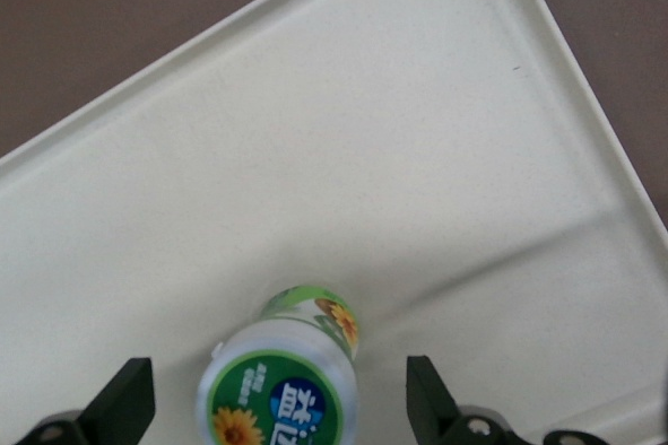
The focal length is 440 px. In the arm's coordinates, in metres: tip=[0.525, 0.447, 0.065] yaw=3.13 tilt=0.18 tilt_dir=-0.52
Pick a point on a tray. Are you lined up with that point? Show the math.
Tray: at (397, 144)
Where the gripper would land: (283, 361)
Error right in the image ≈ 0.042 m
Error up in the image ≈ 0.083 m
Image right, in the arm's axes = (cos(yaw), sin(yaw)) = (cos(3.13), sin(3.13)) = (-1.000, 0.012)
Image up, in the arm's axes = (-sin(yaw), cos(yaw)) = (-0.012, -1.000)
Move = error right · image right + error up · image up = 0.042 · (-1.000, 0.012) + 0.083 · (-0.012, -1.000) = (-0.043, -0.082) m
Goal = tip + move = (0.525, 0.447) + (-0.043, -0.082) = (0.482, 0.365) m
Length of the move = √((-0.043)² + (-0.082)²) = 0.093 m
Lined up (within 0.02 m)? 0.093 ≥ 0.02, so no
